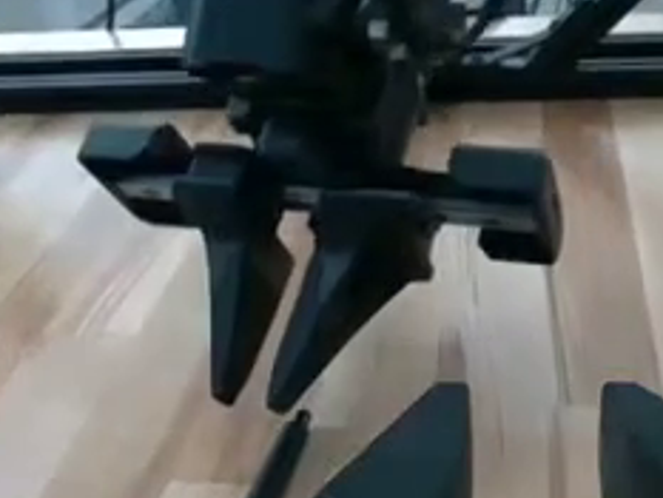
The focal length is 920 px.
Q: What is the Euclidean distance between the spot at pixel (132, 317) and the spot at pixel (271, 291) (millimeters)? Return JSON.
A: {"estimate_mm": 110}
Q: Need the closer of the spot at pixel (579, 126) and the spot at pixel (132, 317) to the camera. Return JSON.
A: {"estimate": "spot at pixel (132, 317)"}
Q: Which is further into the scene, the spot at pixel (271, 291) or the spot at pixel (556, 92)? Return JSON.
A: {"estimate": "spot at pixel (556, 92)"}
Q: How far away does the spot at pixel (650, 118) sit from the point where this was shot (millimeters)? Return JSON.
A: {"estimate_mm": 561}
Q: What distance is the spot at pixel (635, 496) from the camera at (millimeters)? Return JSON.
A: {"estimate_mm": 86}
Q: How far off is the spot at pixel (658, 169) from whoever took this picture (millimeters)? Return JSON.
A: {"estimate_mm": 501}
